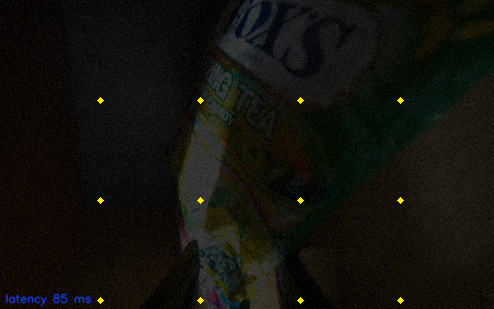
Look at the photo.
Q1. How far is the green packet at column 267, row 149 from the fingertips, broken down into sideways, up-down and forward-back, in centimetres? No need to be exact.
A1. Right 1 cm, up 6 cm, back 0 cm

